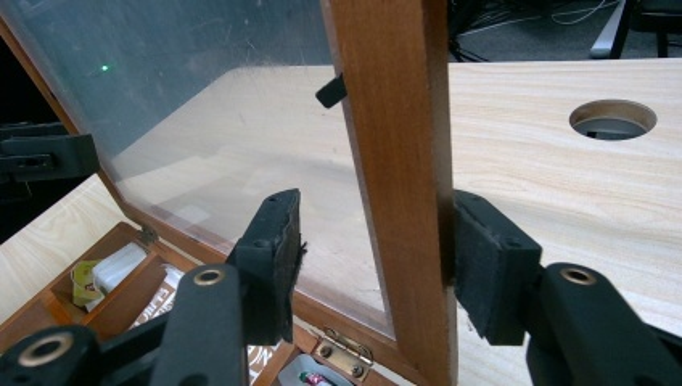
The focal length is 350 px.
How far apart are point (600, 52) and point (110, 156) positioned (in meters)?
1.642

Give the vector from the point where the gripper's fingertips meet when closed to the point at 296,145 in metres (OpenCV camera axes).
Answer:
(-0.020, -0.018, -0.024)

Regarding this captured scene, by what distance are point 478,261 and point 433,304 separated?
16 mm

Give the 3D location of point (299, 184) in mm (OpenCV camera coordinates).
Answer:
(-11, -2, 96)

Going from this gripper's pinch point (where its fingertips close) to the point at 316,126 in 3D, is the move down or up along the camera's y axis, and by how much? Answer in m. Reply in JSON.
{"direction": "up", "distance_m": 0.022}

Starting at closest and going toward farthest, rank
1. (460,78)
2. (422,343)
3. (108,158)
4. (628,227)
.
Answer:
(422,343) → (628,227) → (108,158) → (460,78)

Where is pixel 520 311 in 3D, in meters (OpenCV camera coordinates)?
(0.037, 0.024, 0.072)

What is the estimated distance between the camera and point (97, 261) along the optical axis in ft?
0.827

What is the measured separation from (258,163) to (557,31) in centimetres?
189.4

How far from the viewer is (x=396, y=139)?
6.6cm

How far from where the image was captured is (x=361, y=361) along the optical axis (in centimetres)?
12.7

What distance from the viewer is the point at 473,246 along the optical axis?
7.7 centimetres

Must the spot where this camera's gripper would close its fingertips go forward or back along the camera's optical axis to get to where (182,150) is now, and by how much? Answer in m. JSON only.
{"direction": "forward", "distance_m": 0.047}

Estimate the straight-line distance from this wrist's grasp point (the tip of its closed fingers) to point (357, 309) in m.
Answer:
0.035

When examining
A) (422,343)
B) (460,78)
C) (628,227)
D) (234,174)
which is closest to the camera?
(422,343)

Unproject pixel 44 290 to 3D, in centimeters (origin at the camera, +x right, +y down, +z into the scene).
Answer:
(-20.0, 6.6, 23.4)

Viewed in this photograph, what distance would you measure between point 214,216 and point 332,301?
0.079m

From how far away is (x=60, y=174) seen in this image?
0.637 feet

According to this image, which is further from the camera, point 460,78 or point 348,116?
point 460,78

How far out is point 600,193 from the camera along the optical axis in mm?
213

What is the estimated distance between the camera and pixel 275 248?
7.2cm

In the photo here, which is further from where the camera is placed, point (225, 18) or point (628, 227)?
point (628, 227)

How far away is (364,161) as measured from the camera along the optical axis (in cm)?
7.3

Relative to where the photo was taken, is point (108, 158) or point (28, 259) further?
point (28, 259)

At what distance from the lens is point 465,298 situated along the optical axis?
8.1 centimetres

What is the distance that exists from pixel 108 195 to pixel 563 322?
0.480 meters

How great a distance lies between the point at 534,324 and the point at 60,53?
0.244m
